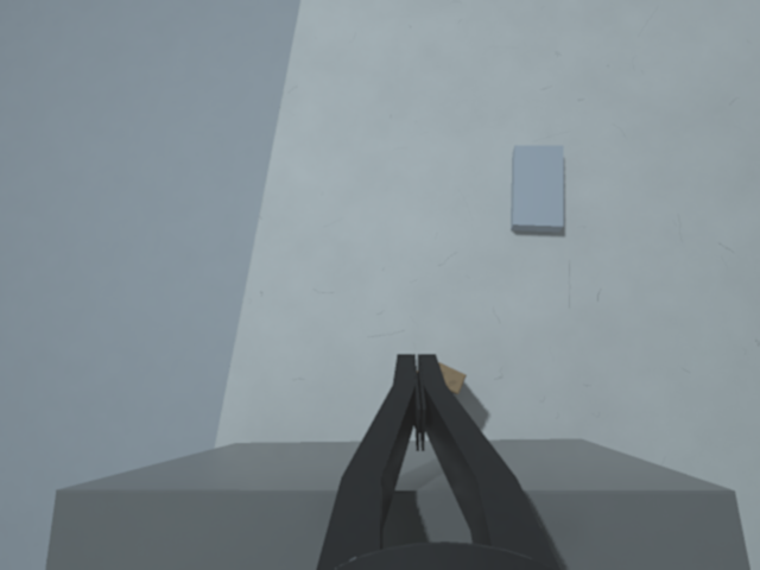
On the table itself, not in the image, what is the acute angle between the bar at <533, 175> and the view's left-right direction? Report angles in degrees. 85
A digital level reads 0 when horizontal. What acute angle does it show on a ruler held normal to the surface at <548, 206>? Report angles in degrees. 90
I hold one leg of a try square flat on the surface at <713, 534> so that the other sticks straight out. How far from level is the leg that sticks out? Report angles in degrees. 90
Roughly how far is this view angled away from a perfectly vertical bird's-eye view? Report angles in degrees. 15
